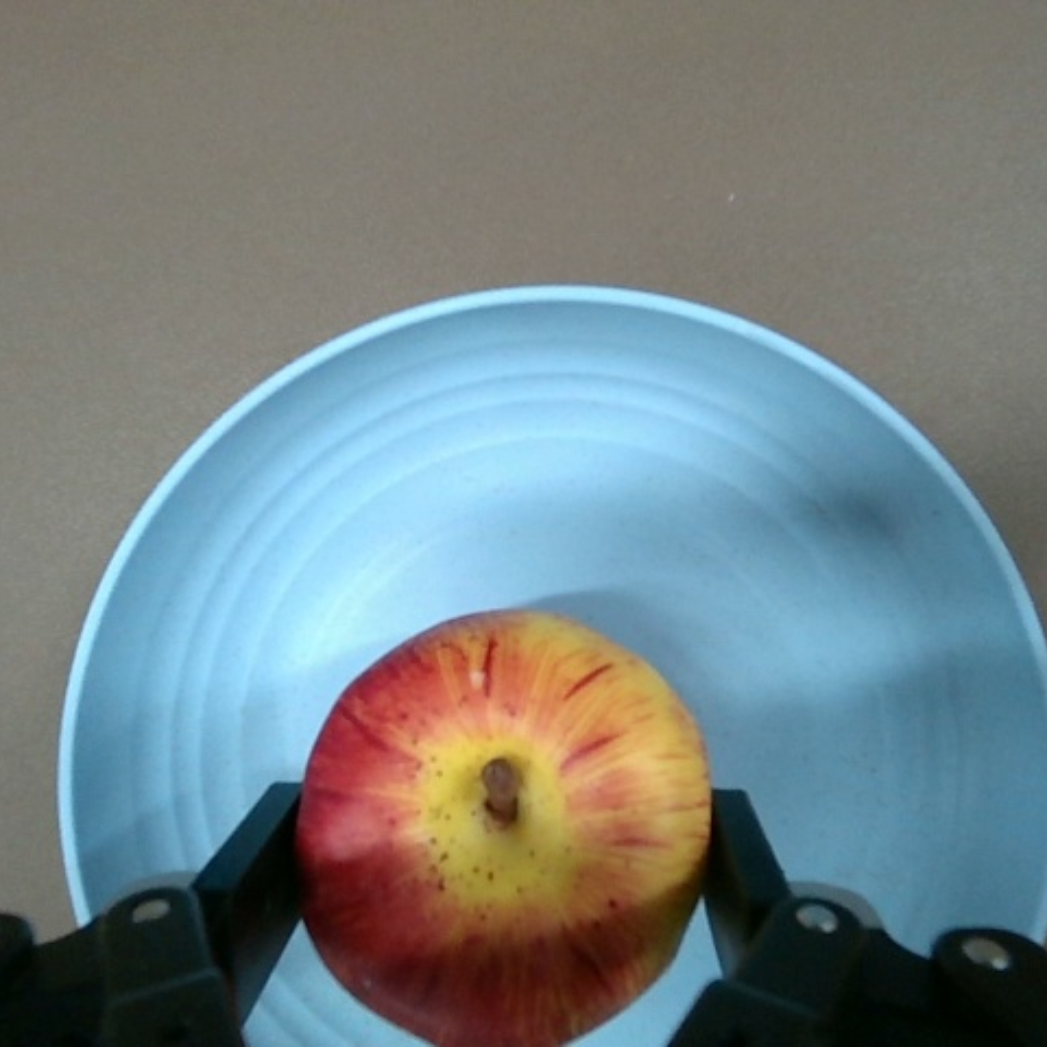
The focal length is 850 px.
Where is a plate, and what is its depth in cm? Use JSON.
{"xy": [633, 463], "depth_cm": 18.2}
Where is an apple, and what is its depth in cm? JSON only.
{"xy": [502, 816], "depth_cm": 12.7}
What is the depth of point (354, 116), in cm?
19.1
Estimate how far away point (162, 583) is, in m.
0.174
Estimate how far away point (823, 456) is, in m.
0.173
